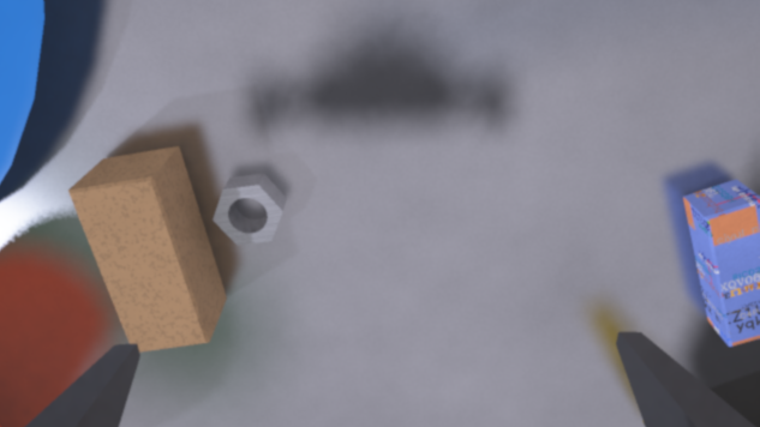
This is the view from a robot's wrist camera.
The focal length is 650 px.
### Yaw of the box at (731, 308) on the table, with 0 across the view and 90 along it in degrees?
69 degrees

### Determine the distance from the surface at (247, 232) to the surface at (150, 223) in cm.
3.1 cm

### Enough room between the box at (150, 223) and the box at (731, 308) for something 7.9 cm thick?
yes

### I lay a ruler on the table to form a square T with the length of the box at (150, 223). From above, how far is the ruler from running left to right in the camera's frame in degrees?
10 degrees

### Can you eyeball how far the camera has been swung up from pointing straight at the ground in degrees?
25 degrees

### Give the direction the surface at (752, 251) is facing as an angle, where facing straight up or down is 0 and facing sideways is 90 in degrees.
0 degrees

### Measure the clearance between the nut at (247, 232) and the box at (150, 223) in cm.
0.7 cm

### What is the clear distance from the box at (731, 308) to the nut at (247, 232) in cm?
12.7 cm

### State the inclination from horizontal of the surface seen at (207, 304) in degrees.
90 degrees

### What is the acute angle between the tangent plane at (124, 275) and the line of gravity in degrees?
90 degrees

